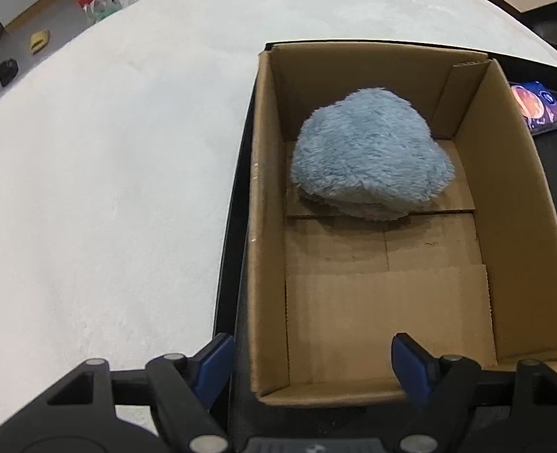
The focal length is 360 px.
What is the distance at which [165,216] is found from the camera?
0.28 meters

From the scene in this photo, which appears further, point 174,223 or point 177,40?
point 177,40

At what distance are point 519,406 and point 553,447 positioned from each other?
0.056ft

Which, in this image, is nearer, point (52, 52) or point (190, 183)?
point (190, 183)

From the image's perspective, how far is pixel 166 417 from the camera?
0.07 meters

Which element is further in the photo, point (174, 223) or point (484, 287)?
point (174, 223)

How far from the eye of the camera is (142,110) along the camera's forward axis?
0.34 metres

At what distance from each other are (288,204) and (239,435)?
15.8 centimetres

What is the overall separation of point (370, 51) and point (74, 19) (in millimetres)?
1908

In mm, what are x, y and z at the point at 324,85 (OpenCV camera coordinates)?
(27, -90, 214)

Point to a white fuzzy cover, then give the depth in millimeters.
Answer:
(92, 165), 322 millimeters

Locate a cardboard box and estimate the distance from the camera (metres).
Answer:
(531, 203), 0.152 metres

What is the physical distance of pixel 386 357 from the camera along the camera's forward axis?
7.83 inches

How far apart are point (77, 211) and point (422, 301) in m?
0.30

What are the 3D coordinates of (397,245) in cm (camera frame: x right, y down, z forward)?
(7.9, 1.2, 22.9)

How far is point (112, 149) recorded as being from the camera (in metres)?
0.33

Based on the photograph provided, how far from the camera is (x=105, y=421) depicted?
60 millimetres

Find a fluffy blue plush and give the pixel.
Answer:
(372,160)

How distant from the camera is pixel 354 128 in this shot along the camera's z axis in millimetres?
180

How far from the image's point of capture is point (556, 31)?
355mm
